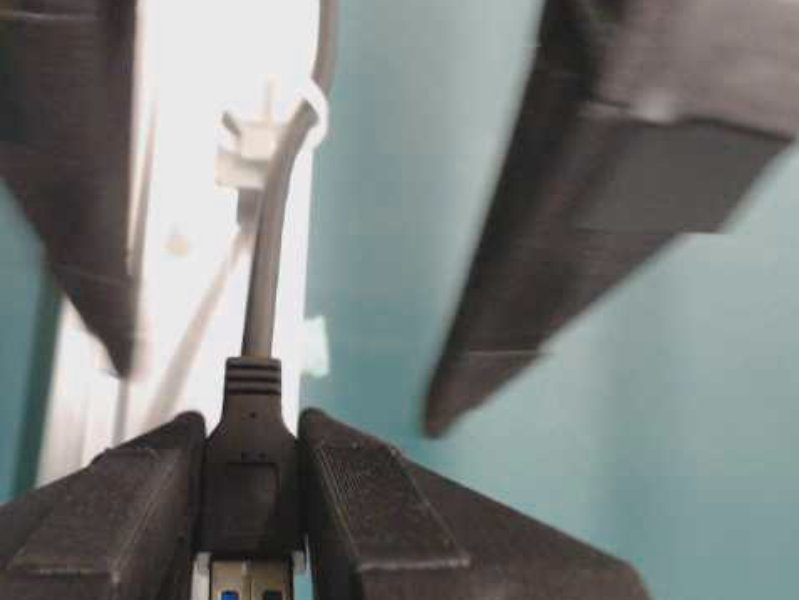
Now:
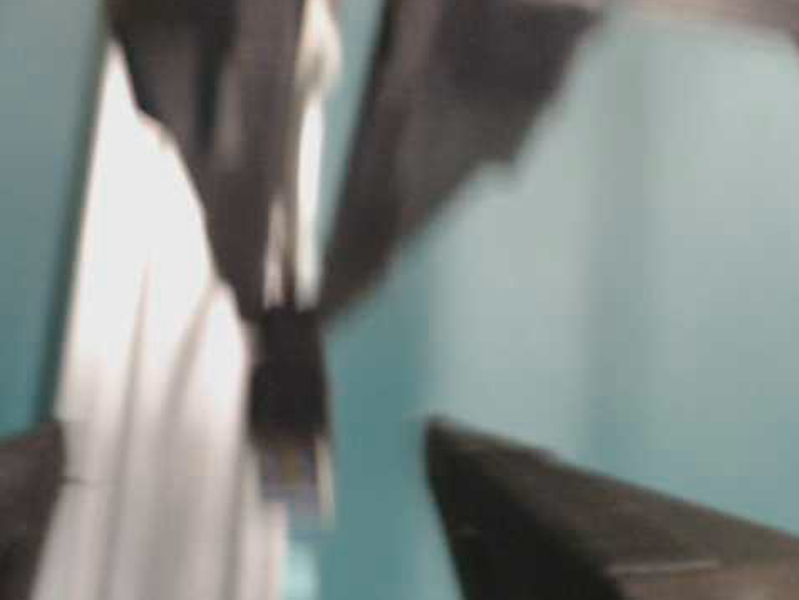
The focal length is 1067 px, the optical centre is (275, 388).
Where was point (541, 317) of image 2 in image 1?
[561, 428]
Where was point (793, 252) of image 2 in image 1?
out of view
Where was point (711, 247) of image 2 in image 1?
[745, 343]
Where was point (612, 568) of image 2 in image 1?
on the gripper
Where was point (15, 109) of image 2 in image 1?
out of view
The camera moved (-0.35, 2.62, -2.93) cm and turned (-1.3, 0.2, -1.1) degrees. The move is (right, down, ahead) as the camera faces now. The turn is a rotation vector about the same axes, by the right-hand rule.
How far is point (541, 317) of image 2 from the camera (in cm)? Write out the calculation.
Same point in image 1: (561, 428)
Lens distortion: small
Corrected for the turn = (561, 428) rotated by (1.3, -0.2, 1.1) degrees = (556, 409)
Disparity in y = 409 − 317 = 92 px
Pixels from centre = 409 − 388 = 21 px
Depth = (focal length × move down − pixels from centre × move ahead) ÷ disparity = (1067 × 2.62 − 21 × (-2.93)) ÷ 92 = (2795.54 − (-61.53)) ÷ 92 = 2857.07 ÷ 92 = 31.1 cm
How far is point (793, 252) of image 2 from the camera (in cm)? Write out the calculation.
Same point in image 1: out of view, so can't triangulate
Depth ≈ 32.5 cm
